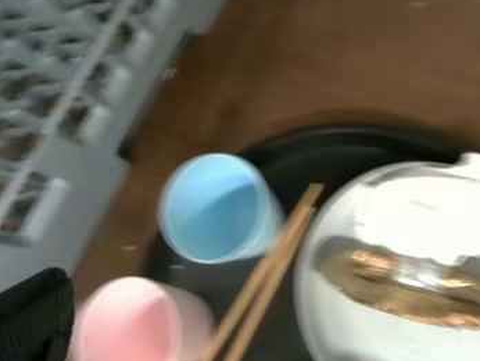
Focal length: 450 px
Prompt: Where's the white plate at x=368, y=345 relative to you, gripper frame, all three ways? Measure in cm.
Response: Right: 6.2 centimeters, down: 21.1 centimeters, forward: 16.4 centimeters

Prompt: Horizontal alignment with the wooden chopstick at x=269, y=270 requires moving which way, left or right?
Response: Left

Prompt: Left or right of the gripper: the blue cup?
Response: Left

